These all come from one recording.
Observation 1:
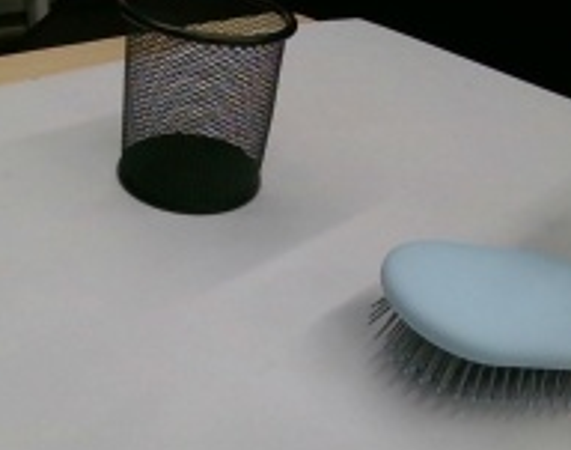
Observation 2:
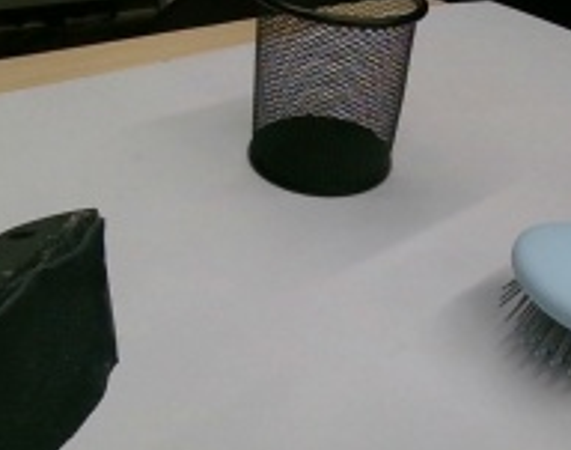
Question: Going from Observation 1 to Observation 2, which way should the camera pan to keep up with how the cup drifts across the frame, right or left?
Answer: right

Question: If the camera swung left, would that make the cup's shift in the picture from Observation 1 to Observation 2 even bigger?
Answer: yes

